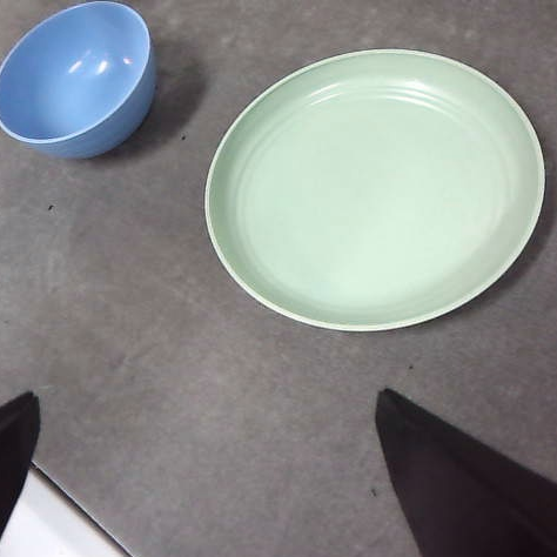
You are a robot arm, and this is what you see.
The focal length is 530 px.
<question>how far away is the green plate from the camera in this shot
A rough figure will do. Write numbers in words.</question>
<answer>Thirty-five centimetres.</answer>
<question>how far away is the blue bowl from the camera in this shot
A rough figure will do. Write numbers in words.</question>
<answer>Forty-six centimetres.</answer>
<question>Does the green plate fit in 44 centimetres of space side to side? Yes or no?</question>
<answer>Yes.</answer>
<question>Measure the straight-line distance from the blue bowl seen at <74, 82> to the green plate seen at <375, 187>. A rough figure will do. Write numbers in words.</question>
<answer>Twenty-eight centimetres.</answer>
